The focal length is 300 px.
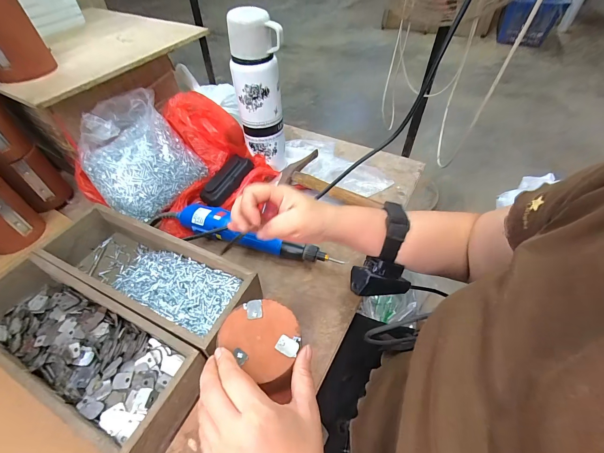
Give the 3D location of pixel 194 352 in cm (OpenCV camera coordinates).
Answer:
(-10.6, 12.4, 29.2)

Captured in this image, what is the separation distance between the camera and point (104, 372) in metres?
0.297

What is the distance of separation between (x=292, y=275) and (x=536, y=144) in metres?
2.409

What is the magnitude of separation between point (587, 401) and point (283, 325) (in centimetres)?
21.4

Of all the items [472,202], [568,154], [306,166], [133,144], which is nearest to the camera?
[133,144]

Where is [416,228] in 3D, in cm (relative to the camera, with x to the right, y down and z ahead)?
(13.1, 0.2, 33.8)

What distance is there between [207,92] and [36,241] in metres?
0.407

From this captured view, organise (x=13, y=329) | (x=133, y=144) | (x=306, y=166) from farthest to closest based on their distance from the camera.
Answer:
(x=306, y=166)
(x=133, y=144)
(x=13, y=329)

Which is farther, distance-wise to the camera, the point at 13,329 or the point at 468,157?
the point at 468,157

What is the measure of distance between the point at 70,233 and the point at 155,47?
0.319 m

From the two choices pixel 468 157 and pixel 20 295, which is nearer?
pixel 20 295

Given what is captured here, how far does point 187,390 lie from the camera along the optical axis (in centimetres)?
29.4

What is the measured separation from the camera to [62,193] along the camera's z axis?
0.521 m

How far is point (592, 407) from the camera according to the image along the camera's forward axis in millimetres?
116

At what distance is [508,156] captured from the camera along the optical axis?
2.013 meters

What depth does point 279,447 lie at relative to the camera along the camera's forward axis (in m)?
0.205

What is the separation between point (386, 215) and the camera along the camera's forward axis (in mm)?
340

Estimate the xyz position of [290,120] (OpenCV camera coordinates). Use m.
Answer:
(-0.085, -0.780, 2.174)

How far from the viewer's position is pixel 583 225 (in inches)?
6.99

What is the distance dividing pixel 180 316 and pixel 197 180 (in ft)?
0.878

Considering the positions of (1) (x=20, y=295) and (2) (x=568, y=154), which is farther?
(2) (x=568, y=154)

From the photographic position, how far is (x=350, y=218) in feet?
1.104

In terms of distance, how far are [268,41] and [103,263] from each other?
0.397 meters
